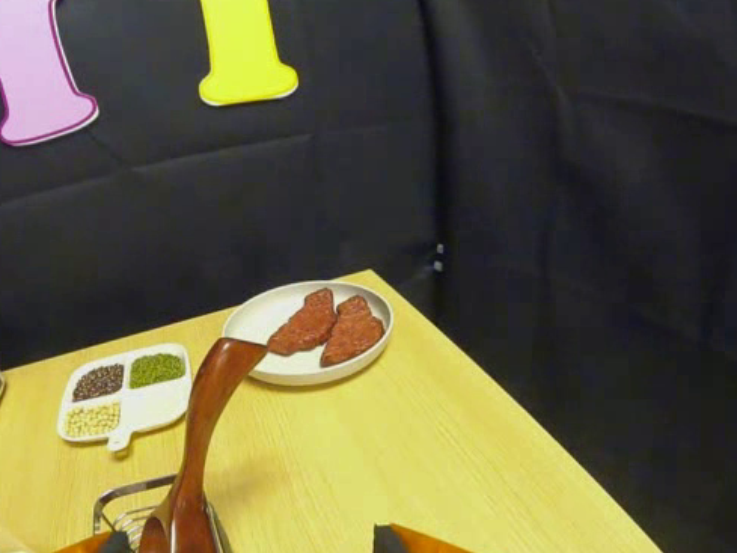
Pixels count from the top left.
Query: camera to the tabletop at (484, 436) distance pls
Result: 386 mm
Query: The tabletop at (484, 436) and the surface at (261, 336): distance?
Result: 292 mm
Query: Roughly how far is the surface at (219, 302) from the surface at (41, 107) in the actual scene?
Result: 456 mm
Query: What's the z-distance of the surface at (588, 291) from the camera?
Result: 730 mm
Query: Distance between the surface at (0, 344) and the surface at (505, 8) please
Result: 1041 mm
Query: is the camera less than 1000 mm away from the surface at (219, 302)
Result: Yep
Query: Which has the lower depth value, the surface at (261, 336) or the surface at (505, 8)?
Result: The surface at (261, 336)
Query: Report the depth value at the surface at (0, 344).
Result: 604 mm
